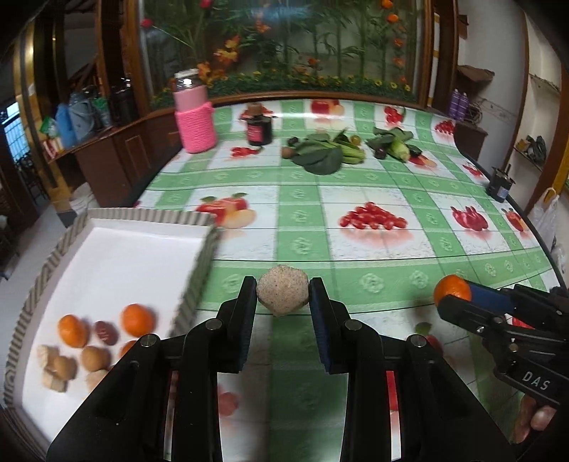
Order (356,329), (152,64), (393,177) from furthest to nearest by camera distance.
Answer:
(152,64) → (393,177) → (356,329)

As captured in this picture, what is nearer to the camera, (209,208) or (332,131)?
(209,208)

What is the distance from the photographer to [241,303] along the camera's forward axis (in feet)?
0.310

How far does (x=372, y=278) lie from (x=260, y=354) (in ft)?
0.425

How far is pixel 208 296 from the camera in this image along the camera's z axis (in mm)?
195

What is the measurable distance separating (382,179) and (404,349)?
0.327 meters

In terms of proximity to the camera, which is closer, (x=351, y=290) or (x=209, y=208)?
(x=351, y=290)

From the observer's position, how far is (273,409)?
0.122 metres

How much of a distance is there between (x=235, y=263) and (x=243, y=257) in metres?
0.011

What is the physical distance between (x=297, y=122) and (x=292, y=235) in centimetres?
39.9

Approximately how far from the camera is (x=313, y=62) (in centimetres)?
99.2

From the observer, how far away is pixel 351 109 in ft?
1.649

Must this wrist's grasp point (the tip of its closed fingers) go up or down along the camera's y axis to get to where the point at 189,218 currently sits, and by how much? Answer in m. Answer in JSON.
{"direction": "up", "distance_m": 0.051}

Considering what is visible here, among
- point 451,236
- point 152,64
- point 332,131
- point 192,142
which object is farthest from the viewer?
point 152,64

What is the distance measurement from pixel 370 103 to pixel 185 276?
59.4cm

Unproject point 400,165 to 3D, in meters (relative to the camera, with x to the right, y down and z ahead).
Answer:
(0.237, -0.134, 0.380)

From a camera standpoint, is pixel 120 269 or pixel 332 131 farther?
pixel 332 131

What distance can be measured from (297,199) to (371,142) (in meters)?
0.265

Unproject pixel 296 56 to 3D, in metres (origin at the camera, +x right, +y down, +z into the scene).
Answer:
(0.086, -1.021, 0.968)

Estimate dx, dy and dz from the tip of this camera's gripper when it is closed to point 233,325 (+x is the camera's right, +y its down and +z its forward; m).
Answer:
(-0.019, 0.002, -0.050)

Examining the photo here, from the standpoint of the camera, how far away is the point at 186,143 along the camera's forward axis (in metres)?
0.418

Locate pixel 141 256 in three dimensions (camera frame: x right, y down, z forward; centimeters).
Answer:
(-16.5, 2.8, 21.9)

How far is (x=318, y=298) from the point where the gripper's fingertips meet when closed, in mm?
36

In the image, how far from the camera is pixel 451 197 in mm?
308

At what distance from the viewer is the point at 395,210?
0.912ft

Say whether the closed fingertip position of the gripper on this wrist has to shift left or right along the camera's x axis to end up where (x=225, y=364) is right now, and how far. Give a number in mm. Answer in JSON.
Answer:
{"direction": "left", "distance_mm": 20}

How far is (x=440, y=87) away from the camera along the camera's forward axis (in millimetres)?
1026
